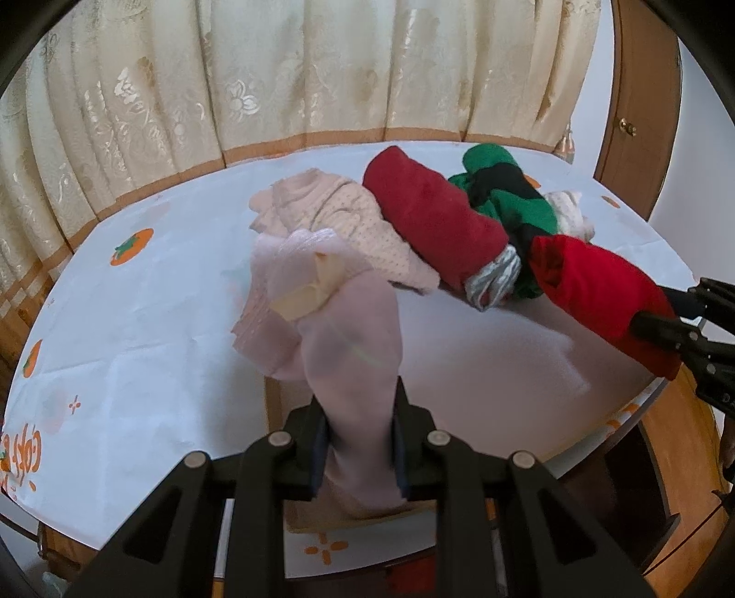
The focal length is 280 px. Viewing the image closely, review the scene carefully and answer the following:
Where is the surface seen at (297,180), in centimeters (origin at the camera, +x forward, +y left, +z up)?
(18.2, 4.5, 9.6)

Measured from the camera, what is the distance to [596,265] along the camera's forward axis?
113mm

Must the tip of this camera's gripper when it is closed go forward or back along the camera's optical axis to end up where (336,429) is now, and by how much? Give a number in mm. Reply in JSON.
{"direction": "back", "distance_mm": 37}

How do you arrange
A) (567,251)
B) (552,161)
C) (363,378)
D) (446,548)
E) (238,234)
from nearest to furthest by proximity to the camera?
(446,548) → (363,378) → (567,251) → (238,234) → (552,161)

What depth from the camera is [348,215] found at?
0.192 metres

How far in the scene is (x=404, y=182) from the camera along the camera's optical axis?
0.650ft

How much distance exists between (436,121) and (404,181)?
42.2 centimetres

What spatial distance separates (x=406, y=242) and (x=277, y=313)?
0.129 meters

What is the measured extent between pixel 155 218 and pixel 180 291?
23.9 centimetres

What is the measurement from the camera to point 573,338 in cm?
17.5

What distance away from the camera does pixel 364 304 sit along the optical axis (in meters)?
0.095

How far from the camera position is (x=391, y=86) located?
401 millimetres

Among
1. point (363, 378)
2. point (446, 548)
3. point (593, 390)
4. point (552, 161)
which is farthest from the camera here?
point (552, 161)

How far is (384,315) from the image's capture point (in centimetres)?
9.7

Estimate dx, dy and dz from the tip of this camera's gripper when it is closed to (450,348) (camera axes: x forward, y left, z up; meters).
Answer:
(0.046, -0.060, 0.012)

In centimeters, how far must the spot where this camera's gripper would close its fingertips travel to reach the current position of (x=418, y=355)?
5.9

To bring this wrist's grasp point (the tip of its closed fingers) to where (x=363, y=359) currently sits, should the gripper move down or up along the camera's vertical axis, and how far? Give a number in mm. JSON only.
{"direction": "up", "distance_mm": 20}

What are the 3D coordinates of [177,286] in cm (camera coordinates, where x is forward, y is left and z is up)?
(22.9, 17.6, 2.7)

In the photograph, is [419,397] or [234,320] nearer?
[419,397]

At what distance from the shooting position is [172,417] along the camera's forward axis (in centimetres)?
14.6

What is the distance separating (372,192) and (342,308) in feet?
0.508

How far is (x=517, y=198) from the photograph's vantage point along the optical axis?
0.174 metres

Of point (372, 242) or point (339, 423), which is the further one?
point (372, 242)

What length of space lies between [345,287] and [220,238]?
0.810 ft

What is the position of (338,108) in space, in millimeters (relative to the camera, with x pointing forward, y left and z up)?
(418, 40, 380)

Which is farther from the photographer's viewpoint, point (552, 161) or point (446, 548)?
point (552, 161)

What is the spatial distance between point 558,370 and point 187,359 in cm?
26.7
